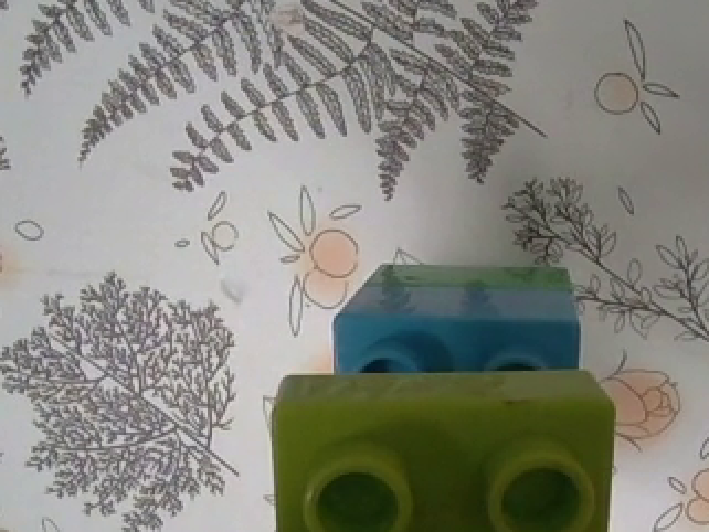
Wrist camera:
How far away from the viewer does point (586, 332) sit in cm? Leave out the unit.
18.1
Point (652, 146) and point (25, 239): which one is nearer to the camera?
point (652, 146)
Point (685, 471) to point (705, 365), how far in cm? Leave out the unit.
2.5
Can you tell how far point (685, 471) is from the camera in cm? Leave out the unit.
18.2
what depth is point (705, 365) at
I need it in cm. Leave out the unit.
17.7
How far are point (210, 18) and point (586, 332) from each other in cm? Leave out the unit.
10.2
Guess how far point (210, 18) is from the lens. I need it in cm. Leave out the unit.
18.5
